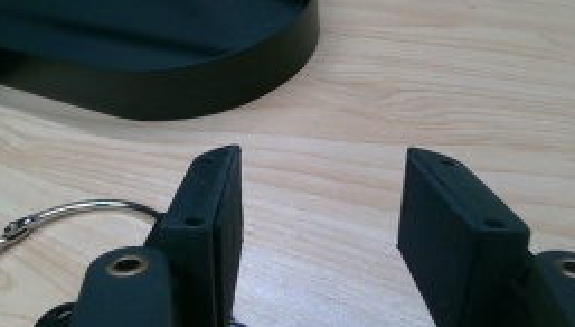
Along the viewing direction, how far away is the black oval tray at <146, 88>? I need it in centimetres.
22.4
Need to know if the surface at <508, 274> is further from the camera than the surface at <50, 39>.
No
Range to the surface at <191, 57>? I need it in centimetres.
27.5
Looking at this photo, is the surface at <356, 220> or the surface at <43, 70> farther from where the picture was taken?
surface at <43, 70>
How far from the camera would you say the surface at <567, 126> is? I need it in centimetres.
21.3
